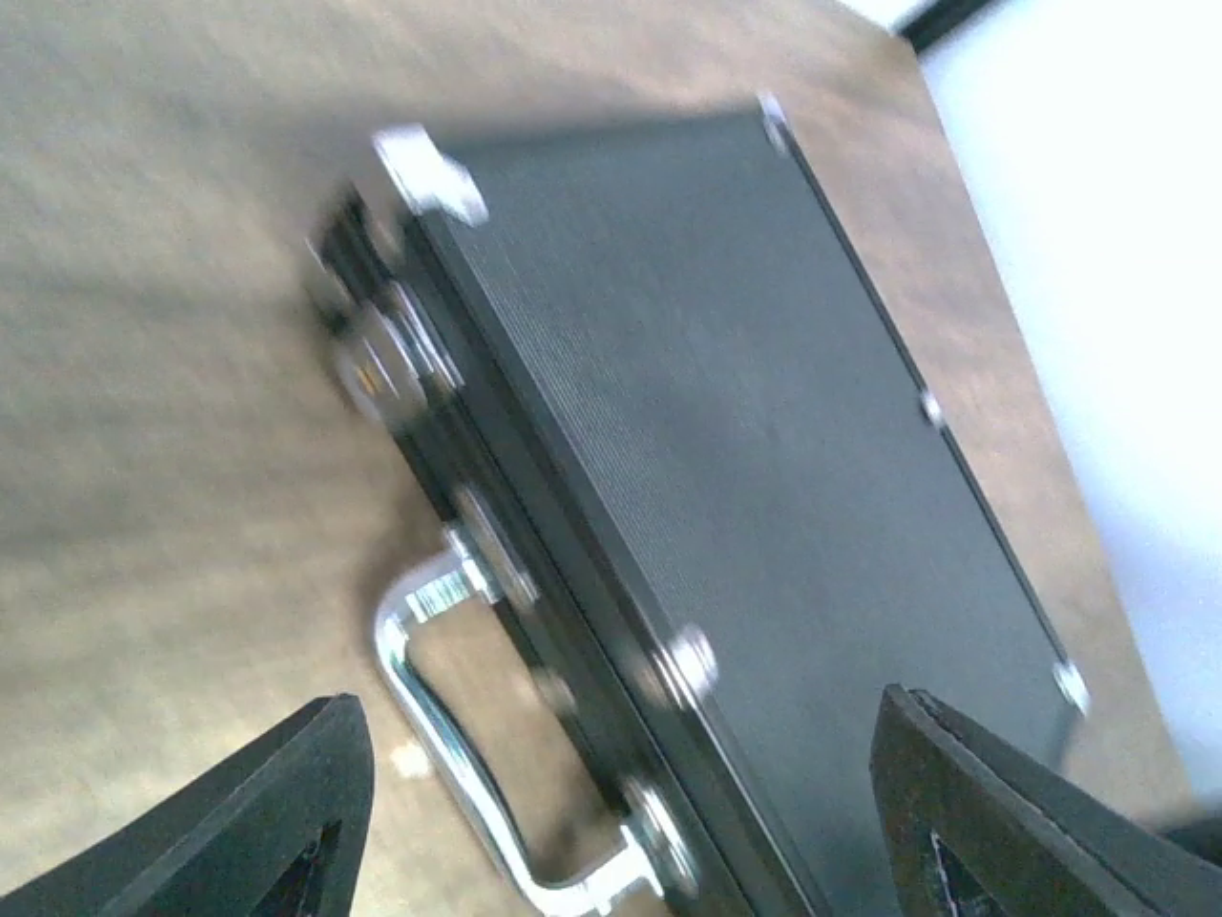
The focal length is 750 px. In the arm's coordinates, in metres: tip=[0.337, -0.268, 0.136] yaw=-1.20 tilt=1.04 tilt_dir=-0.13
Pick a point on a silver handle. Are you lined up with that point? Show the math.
Silver handle: pixel (652, 858)
Where the gripper would land if it went straight down: (303, 768)
Gap right in the image ~ 0.095 m
Gap up in the image ~ -0.023 m
Image right, in the arm's axes = (cos(yaw), sin(yaw)) = (cos(-1.20), sin(-1.20)) = (0.362, -0.932)
Image up, in the arm's axes = (-sin(yaw), cos(yaw)) = (0.932, 0.362)
Move = gap right * image right + gap up * image up = 0.095 * (0.362, -0.932) + (-0.023) * (0.932, 0.362) = (0.013, -0.097) m
Goal = tip + move = (0.337, -0.268) + (0.013, -0.097) = (0.350, -0.365) m
Length of the move = sqrt(0.013**2 + (-0.097)**2) = 0.098 m
Lined up (within 0.02 m)? 0.098 >= 0.02, so no
